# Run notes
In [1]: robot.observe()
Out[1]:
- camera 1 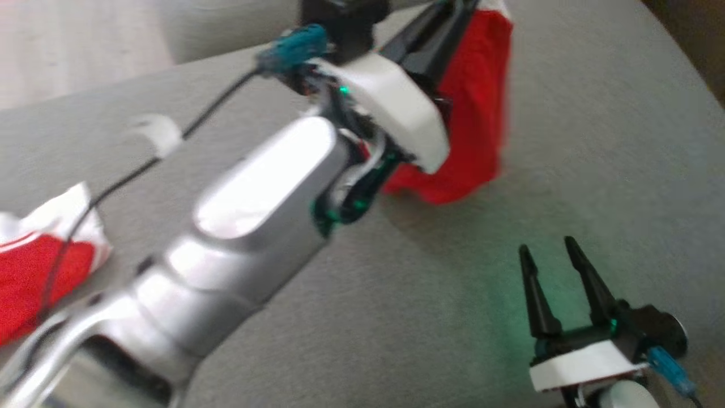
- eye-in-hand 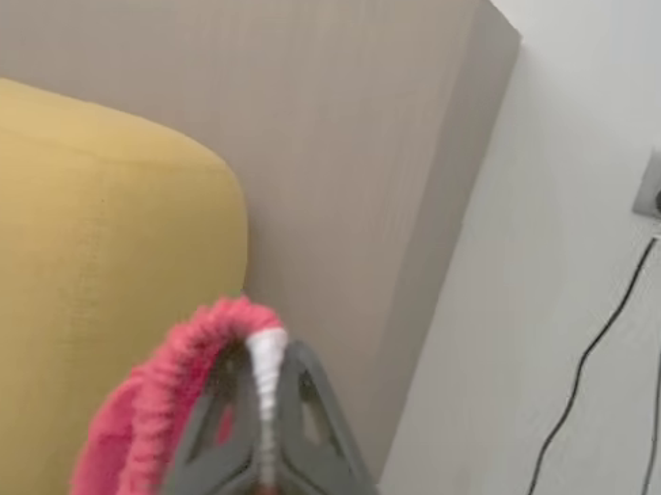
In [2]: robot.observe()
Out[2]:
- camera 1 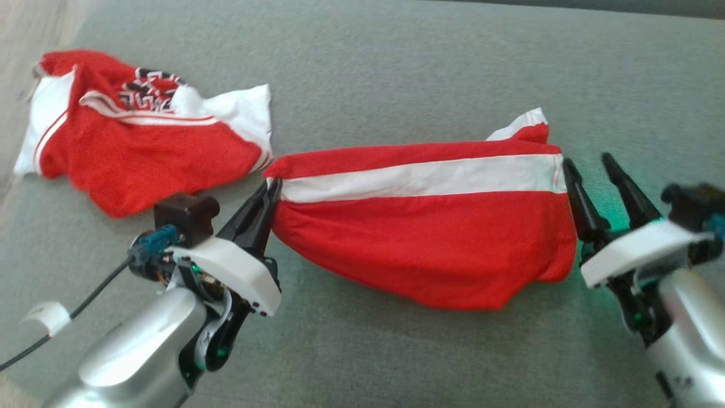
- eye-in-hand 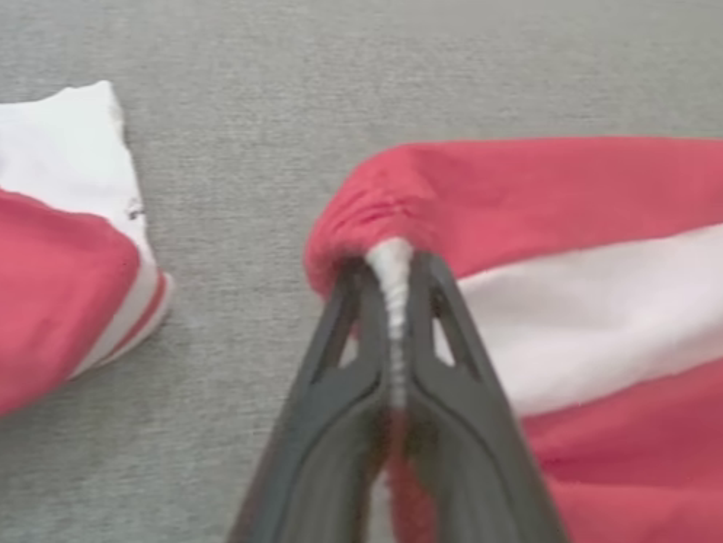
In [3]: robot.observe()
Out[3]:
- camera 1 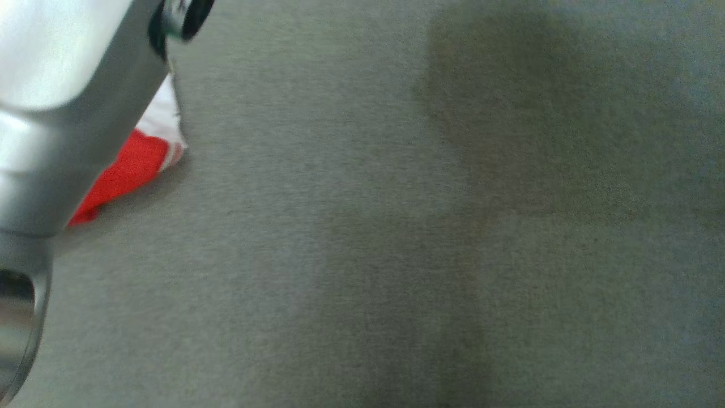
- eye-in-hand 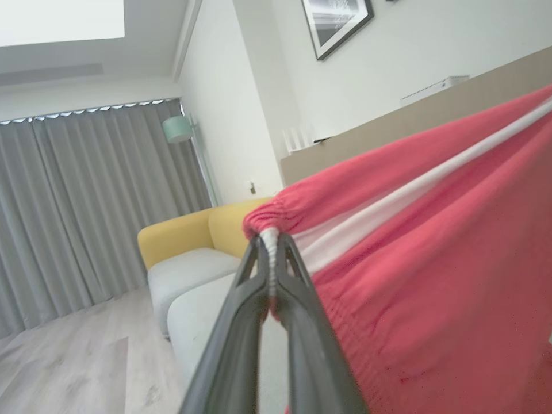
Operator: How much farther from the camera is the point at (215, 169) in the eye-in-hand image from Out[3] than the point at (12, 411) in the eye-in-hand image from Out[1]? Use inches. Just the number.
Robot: 94.6
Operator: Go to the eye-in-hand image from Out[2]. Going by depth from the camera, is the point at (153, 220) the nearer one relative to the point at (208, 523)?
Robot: No.
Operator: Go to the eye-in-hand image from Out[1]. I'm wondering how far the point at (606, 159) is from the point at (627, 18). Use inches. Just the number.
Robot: 7.4
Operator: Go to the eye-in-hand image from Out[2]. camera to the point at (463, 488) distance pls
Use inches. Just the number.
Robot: 2.8
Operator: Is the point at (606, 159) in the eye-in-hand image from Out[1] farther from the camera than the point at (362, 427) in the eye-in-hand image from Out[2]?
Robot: Yes.
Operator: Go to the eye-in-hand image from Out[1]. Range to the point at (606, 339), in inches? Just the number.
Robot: 39.6
